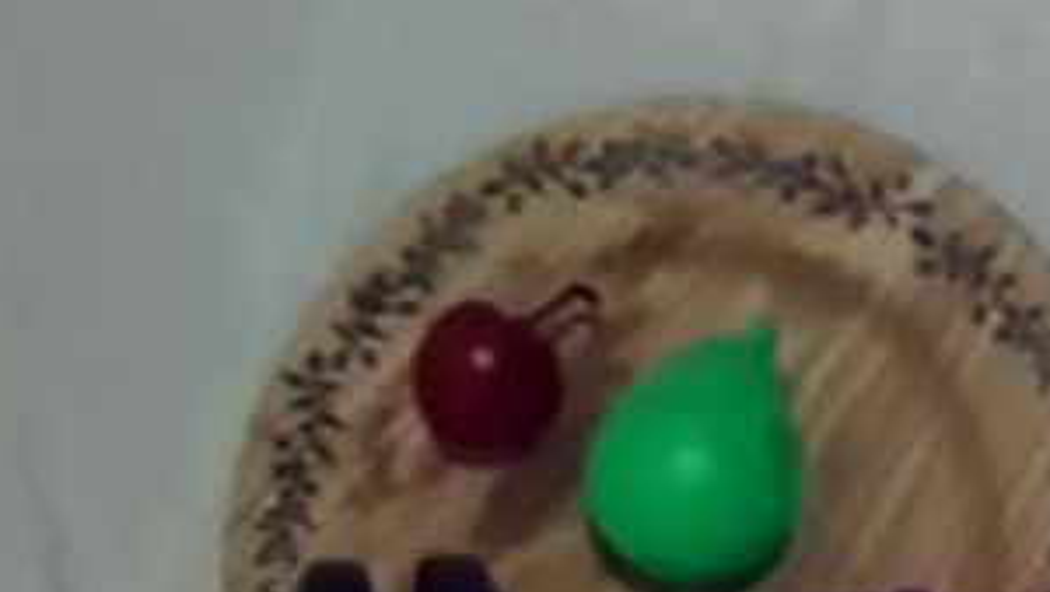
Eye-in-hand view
What gripper opening do I need for the pear (cm)? Leave out the unit.
6.8
What's the z-distance of the wooden board from the camera (cm)? Leave out the unit.
46.3
From this vantage point, how far off is the pear (cm)? Leave out the unit.
39.6
